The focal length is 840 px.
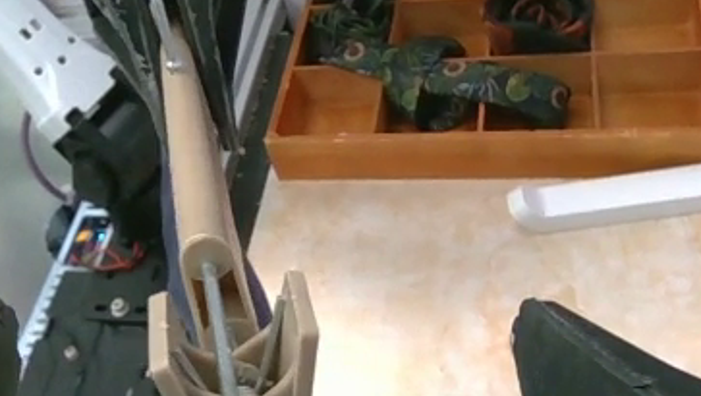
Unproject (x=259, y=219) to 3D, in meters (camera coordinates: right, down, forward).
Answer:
(-0.077, 0.018, 0.693)

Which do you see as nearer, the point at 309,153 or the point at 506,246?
the point at 506,246

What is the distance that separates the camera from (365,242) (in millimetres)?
659

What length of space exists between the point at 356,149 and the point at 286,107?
0.271 ft

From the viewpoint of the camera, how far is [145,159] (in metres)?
0.61

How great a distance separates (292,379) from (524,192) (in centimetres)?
51.6

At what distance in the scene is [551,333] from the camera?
134 millimetres

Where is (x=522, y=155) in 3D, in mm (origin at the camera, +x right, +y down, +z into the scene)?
(129, -32, 647)

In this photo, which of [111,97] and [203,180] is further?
[111,97]

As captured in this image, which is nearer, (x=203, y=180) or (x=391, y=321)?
(x=203, y=180)

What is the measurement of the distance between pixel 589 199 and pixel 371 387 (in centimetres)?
21.0

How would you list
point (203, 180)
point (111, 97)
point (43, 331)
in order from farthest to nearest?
1. point (43, 331)
2. point (111, 97)
3. point (203, 180)

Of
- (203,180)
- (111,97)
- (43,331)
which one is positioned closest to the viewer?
(203,180)

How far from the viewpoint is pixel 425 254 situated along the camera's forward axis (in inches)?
25.25

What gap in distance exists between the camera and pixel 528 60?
67.6cm

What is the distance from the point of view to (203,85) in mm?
263

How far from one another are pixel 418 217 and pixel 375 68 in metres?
0.13

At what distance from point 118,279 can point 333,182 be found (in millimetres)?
193

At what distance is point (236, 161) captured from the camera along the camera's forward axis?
0.74 meters

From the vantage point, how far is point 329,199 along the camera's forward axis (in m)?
0.69

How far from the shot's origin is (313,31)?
75.8cm

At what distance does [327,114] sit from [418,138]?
0.11 meters

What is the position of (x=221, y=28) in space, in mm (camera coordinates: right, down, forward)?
(-46, -59, 291)
